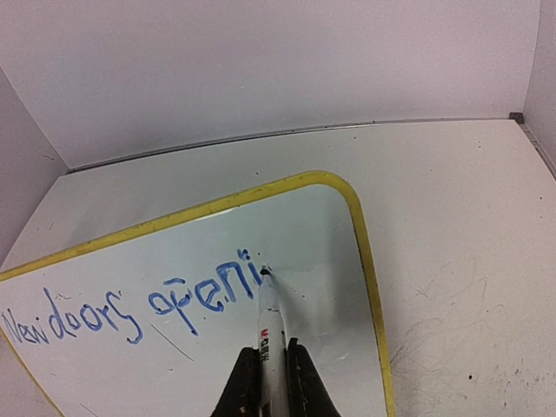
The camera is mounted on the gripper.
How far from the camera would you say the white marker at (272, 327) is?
~100 mm
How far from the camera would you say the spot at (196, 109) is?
~570 mm
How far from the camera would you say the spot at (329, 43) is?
~426 mm
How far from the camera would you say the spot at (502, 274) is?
~255 mm
